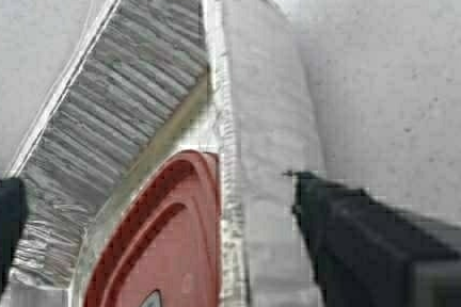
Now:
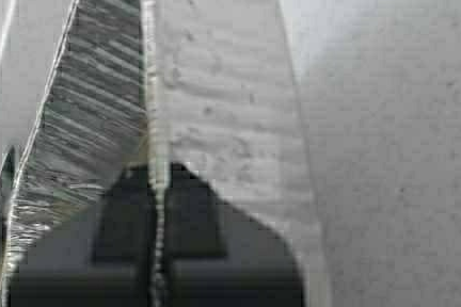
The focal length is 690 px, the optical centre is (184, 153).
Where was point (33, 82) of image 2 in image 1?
out of view
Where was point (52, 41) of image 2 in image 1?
[8, 69]
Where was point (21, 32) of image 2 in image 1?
out of view
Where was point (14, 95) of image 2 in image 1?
out of view
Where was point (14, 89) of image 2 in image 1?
out of view
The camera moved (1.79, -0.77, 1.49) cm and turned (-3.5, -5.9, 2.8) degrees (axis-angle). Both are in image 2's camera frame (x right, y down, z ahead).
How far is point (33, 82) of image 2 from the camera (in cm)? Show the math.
In image 1: out of view, so can't triangulate
Depth ≈ 68.2 cm
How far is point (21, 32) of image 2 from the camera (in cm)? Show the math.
In image 1: out of view, so can't triangulate
Depth ≈ 61.6 cm
